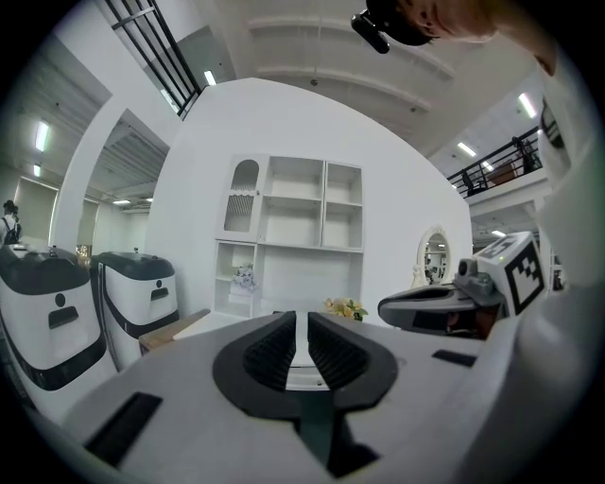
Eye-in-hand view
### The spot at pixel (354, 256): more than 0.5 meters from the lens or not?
yes

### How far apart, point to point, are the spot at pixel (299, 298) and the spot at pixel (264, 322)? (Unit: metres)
around 1.078 meters

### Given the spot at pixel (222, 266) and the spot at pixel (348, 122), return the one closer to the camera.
the spot at pixel (222, 266)

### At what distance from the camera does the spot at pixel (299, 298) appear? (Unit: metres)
around 1.096 meters

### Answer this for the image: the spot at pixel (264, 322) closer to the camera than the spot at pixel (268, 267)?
yes

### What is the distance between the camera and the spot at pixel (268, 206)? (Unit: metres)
around 1.109 meters

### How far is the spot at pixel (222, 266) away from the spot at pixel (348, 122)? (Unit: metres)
around 1.890 meters

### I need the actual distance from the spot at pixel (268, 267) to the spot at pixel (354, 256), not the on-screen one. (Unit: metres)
around 0.670 meters

